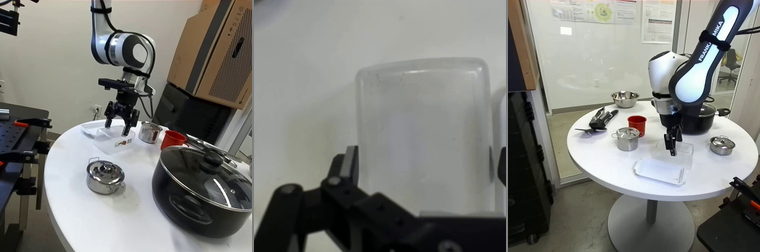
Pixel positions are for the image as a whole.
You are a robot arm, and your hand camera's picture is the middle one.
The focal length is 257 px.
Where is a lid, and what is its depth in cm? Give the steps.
Position in the image: (421, 129)
Edge pixels: (358, 141), (491, 134)
Size in the image = sqrt((491 - 358)**2 + (141 - 134)**2) = 133 px
Real size ~ 11.0 cm
Distance from the camera = focal length * real size / size in the image = 257 * 11.0 / 133 = 21.3 cm
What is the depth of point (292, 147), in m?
0.24
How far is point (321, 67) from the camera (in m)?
0.23
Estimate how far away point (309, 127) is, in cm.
23.4
